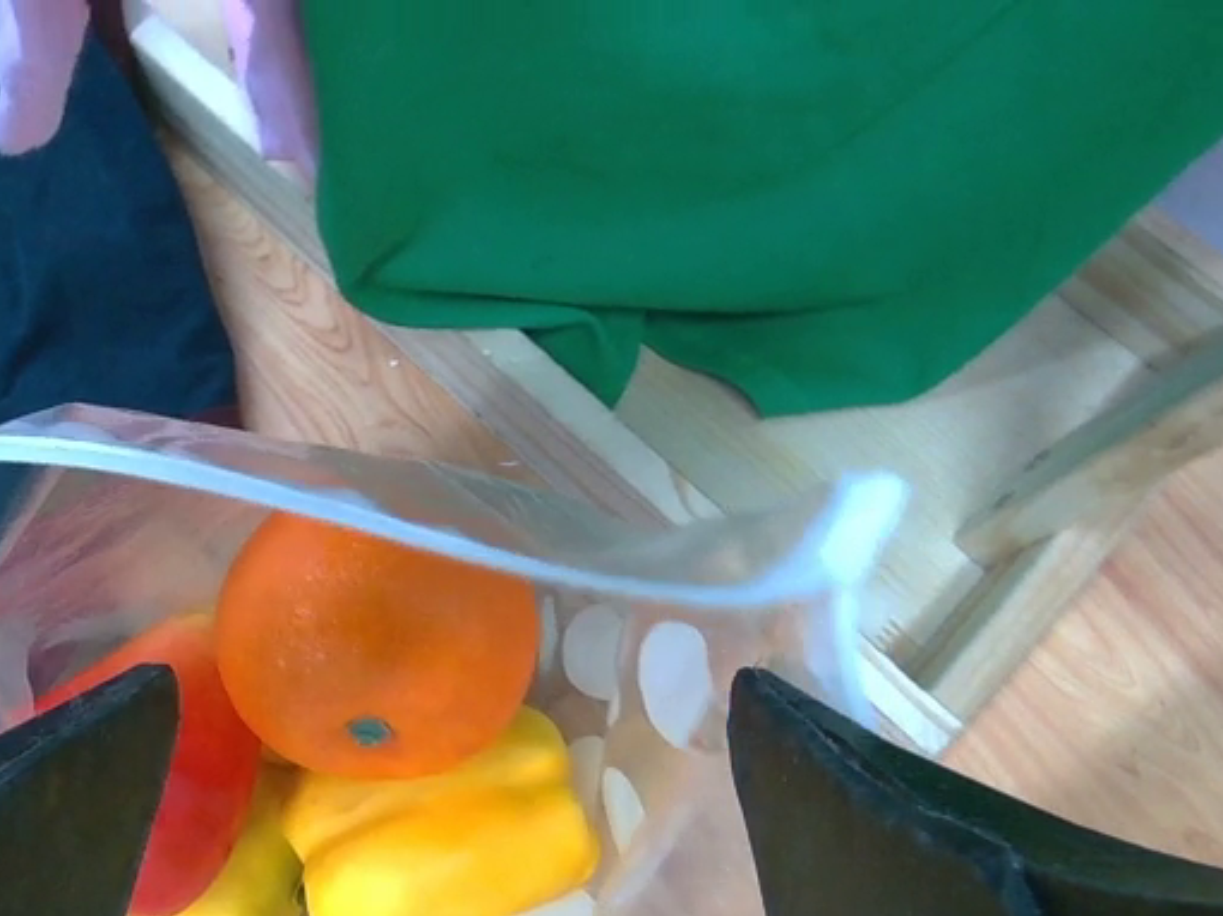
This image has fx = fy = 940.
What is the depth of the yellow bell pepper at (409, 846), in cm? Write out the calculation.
Real size: about 7.3 cm
Endpoints: (305, 877), (574, 799)
Apparent size = sqrt((574 - 305)^2 + (877 - 799)^2) = 280 px
Distance from the camera = focal length * real size / apparent size = 940 * 7.3 / 280 = 24.5 cm
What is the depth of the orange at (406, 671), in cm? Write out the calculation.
Real size: about 7.1 cm
Endpoints: (216, 617), (518, 704)
Apparent size = sqrt((518 - 216)^2 + (704 - 617)^2) = 314 px
Distance from the camera = focal length * real size / apparent size = 940 * 7.1 / 314 = 21.3 cm
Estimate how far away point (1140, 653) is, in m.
0.362
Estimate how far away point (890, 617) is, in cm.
35.5
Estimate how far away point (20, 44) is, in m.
0.152
